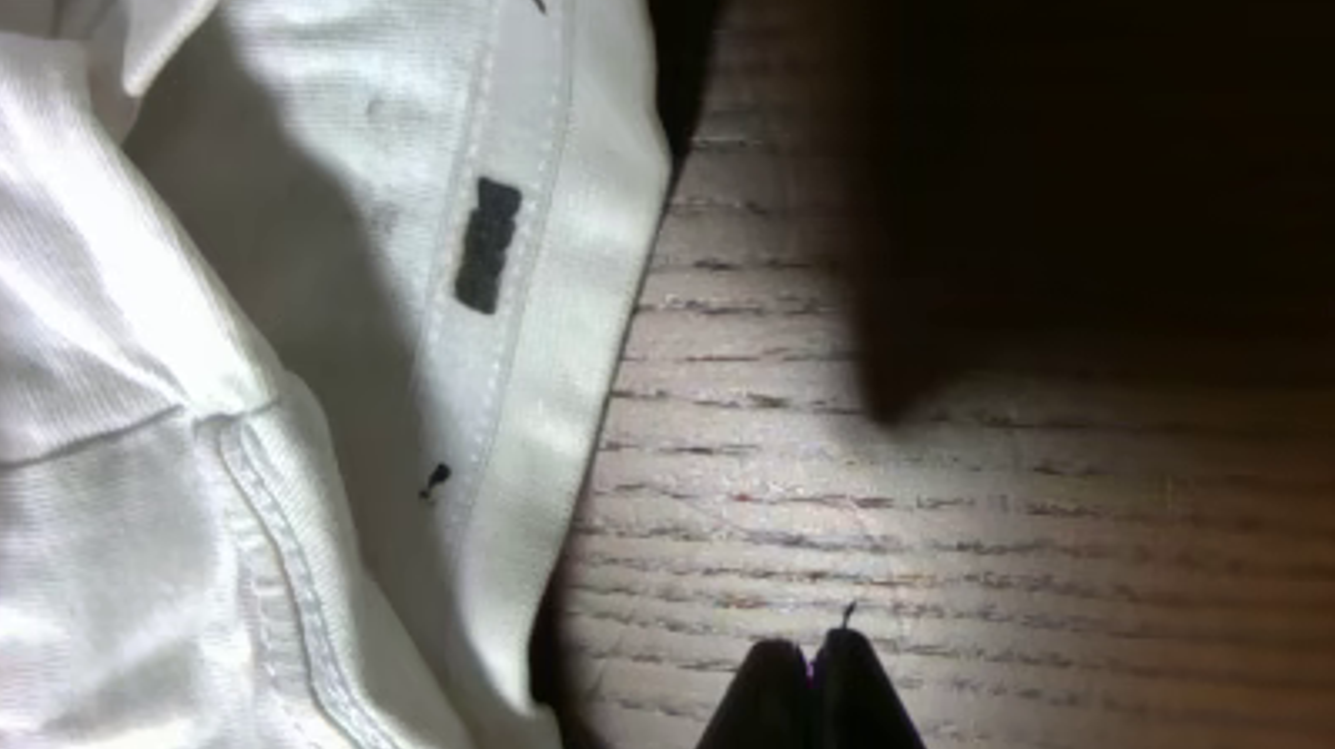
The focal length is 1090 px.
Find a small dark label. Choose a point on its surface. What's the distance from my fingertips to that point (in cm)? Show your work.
Where the fingertips would meet: at (807, 721), depth ≈ 9.5 cm
Small dark label: at (490, 245), depth ≈ 10.7 cm
Ahead = object depth − fingertip depth = 10.7 − 9.5 = 1.2 cm
Right of the fingertips ≈ -3.1 cm
Down from the fingertips ≈ -4.2 cm
Total distance = √(ahead² + right² + down²) = √(1.2² + (-3.1)² + (-4.2)²) = 5.4 cm
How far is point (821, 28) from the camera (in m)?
0.099
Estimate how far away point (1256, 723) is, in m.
0.121
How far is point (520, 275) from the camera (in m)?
0.108
